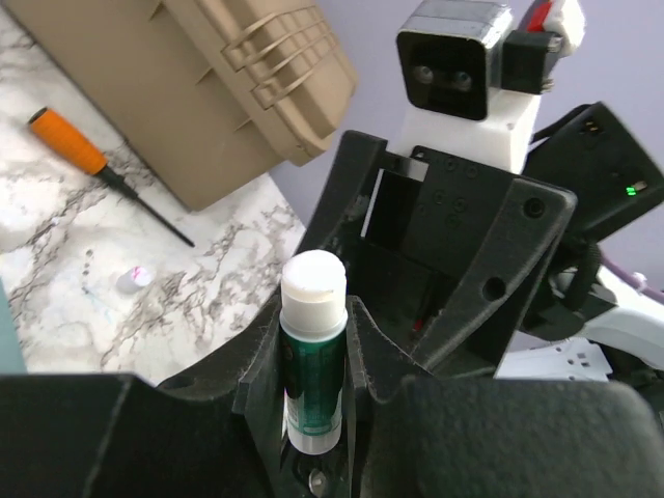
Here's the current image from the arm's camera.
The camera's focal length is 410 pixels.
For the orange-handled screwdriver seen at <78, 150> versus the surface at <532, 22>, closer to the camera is the surface at <532, 22>.
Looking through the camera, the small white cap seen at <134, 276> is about 35.9 cm away.
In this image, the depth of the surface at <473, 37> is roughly 14.6 cm.
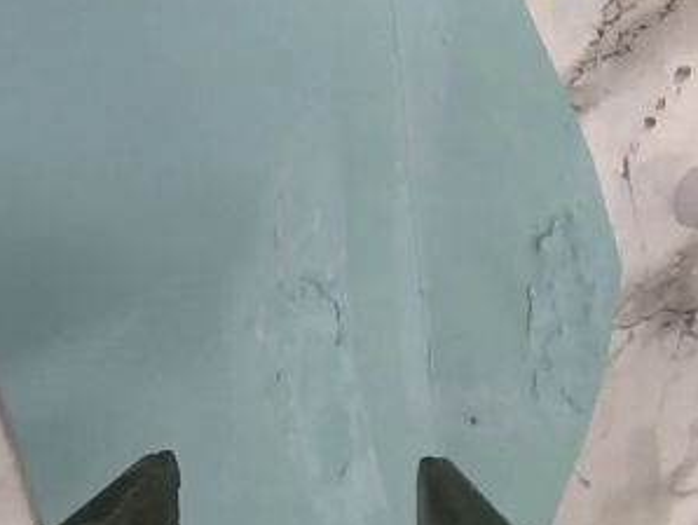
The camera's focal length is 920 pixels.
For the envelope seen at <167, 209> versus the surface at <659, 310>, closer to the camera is the envelope seen at <167, 209>.
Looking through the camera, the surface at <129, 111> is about 18.5 cm away.
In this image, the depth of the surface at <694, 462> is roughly 35.1 cm.
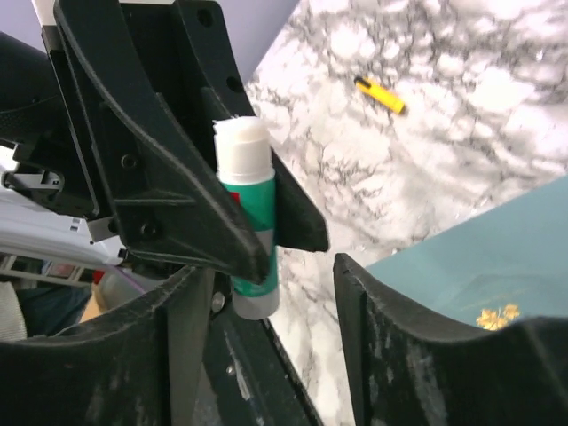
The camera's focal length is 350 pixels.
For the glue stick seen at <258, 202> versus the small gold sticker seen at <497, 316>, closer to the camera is the glue stick.
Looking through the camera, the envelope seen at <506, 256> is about 28.4 cm away.
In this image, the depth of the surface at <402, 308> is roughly 8.5 cm.
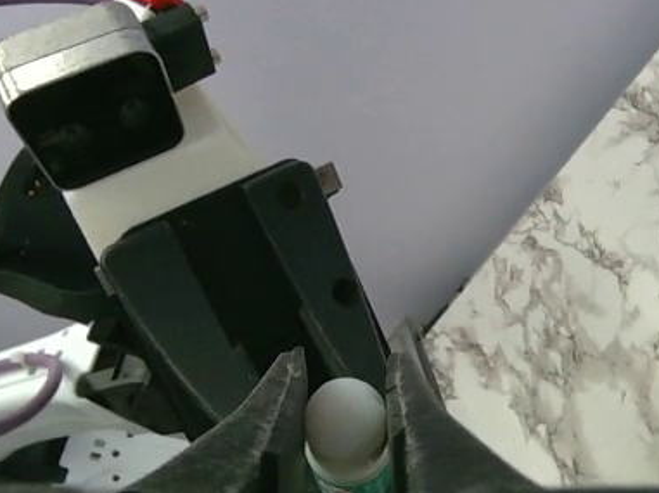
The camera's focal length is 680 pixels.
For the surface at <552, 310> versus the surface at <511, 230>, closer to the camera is the surface at <552, 310>.
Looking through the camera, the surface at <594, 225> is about 61.9 cm away.
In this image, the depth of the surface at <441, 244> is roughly 79.0 cm.
